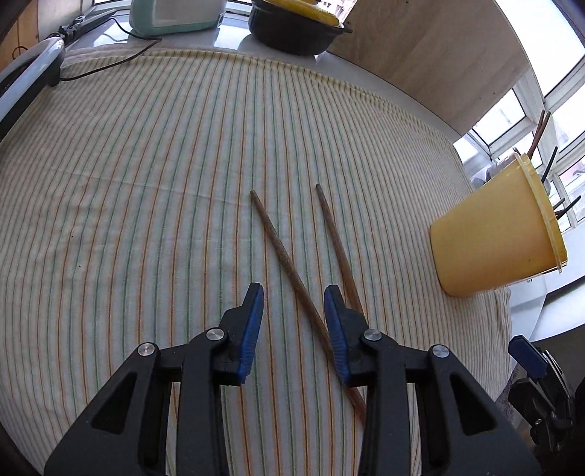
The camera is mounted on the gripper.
- 3D distance between the spot at x=368, y=130 and the spot at x=468, y=168 (cm): 40.7
- the spot at x=468, y=168 depth beyond the spot at x=226, y=403 (cm): 34.8
- line length the spot at x=173, y=407 to the spot at x=226, y=403 (cm): 3.0
- the spot at x=368, y=130 z distance from camera (cm): 25.8
